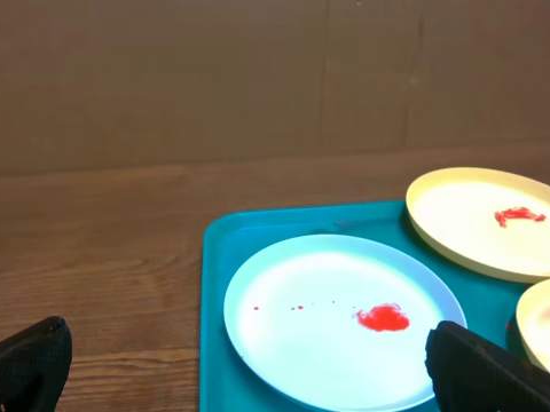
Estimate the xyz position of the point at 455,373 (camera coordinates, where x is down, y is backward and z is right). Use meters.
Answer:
(0.038, -0.087, 0.041)

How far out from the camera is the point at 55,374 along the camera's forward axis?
8.5 centimetres

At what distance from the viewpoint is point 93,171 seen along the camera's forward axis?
0.589 meters

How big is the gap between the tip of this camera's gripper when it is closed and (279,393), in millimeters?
179

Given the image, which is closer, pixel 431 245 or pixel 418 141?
pixel 431 245

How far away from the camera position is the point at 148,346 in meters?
0.292

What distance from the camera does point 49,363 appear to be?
8.2 centimetres

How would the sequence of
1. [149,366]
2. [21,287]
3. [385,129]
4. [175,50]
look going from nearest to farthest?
[149,366] < [21,287] < [175,50] < [385,129]

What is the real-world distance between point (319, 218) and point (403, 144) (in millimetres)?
292

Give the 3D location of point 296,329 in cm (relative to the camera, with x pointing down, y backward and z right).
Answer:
(10.0, -30.2, 1.7)

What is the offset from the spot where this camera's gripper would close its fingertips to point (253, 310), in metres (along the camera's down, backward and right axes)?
(0.056, -0.222, -0.011)

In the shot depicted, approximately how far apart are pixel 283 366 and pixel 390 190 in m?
0.319

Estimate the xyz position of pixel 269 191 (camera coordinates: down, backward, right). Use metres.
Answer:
(-0.020, -0.518, -0.008)

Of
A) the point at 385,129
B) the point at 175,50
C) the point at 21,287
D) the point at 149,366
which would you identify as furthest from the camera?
the point at 385,129

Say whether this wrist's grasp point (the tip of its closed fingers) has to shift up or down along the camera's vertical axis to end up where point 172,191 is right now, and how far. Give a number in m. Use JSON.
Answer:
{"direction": "up", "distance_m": 0.054}

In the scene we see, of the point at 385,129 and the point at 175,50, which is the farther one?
the point at 385,129

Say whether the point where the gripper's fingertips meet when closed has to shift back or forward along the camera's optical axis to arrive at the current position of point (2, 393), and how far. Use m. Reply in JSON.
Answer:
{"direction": "back", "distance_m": 0.028}

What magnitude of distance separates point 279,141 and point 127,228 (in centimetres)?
29.0

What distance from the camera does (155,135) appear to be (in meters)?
0.586

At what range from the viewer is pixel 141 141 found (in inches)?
23.12

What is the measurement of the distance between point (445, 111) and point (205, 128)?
0.396m

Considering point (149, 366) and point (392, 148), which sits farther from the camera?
point (392, 148)

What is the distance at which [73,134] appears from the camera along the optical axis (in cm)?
56.8

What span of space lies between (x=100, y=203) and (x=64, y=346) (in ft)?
1.463

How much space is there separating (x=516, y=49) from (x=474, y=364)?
0.677 metres

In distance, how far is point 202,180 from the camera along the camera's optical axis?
553 millimetres

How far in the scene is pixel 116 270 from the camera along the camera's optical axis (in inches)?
14.61
